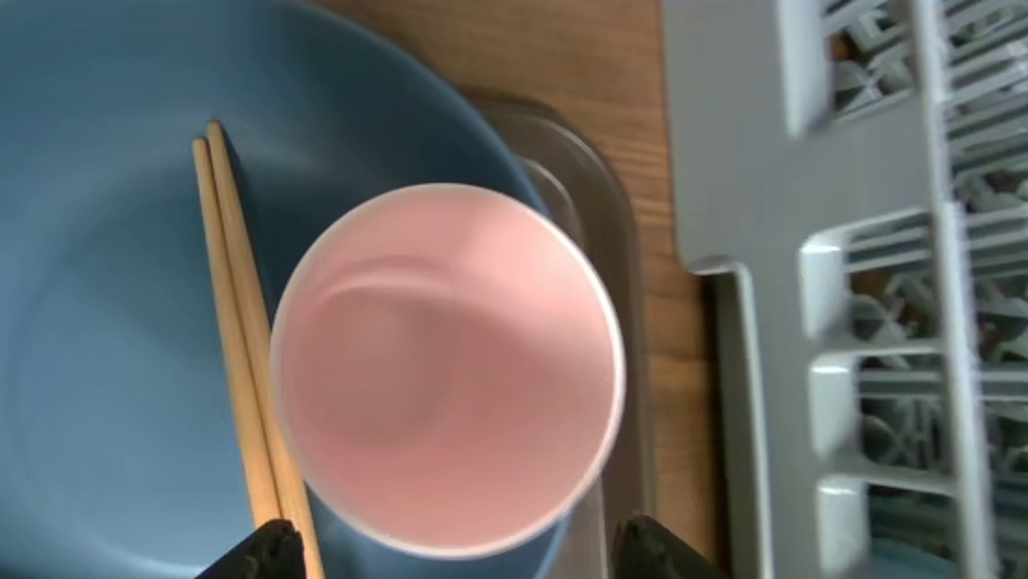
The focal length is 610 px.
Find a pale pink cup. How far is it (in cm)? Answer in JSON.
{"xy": [484, 409], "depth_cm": 15.4}
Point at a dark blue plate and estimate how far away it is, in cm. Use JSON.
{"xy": [49, 495], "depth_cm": 17.1}
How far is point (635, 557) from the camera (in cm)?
8.8
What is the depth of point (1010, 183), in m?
0.320
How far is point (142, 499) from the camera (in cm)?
17.9
